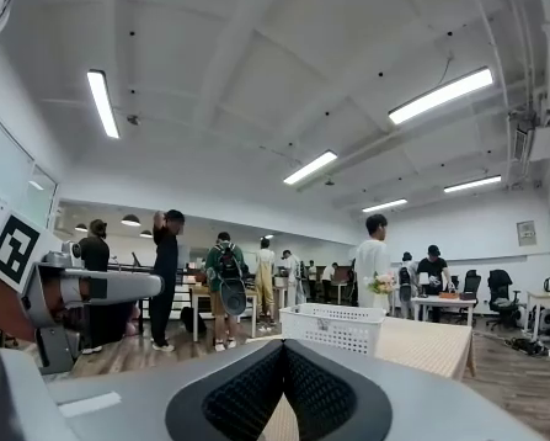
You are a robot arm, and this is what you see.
How far away from the viewer does the basket seen at (334, 327) sit? Roughly is fine. Roughly 0.5 m.
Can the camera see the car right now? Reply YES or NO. NO.
Which is closer to the camera if you compare point (348, 76) and point (244, 191)? Point (348, 76).
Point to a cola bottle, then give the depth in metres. No cola bottle in view, so I can't say.
